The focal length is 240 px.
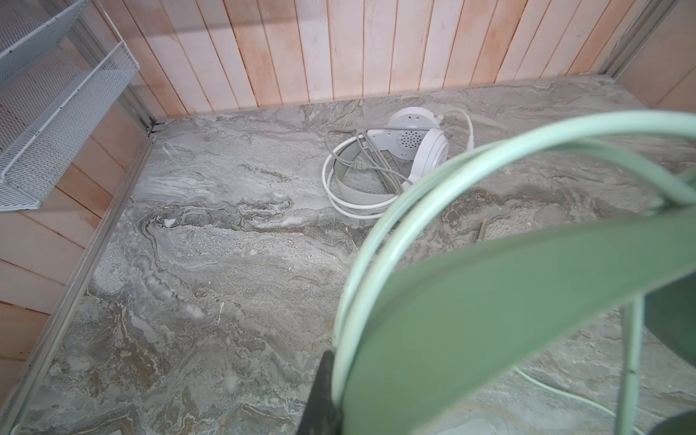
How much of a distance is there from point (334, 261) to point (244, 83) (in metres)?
0.492

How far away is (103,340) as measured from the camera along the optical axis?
34.6cm

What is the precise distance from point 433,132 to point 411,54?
31.6 cm

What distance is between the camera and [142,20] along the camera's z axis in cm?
49.4

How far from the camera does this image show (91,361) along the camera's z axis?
33.3 centimetres

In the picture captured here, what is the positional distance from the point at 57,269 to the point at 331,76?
0.657 m

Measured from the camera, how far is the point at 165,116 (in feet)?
2.125

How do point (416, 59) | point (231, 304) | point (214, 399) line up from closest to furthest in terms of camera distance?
1. point (214, 399)
2. point (231, 304)
3. point (416, 59)

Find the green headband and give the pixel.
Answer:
(489, 301)

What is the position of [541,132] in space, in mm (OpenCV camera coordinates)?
(56, -24, 68)

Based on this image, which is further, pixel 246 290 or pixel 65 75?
pixel 65 75

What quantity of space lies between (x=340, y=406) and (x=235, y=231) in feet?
1.330

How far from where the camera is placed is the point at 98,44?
0.496 metres

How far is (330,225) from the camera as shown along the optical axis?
0.422m

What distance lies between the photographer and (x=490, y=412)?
11.01 inches

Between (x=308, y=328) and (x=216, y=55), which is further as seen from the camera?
(x=216, y=55)

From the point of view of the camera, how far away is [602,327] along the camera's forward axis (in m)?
0.318

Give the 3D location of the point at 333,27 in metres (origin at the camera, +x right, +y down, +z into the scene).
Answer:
(-0.016, -0.399, 0.528)
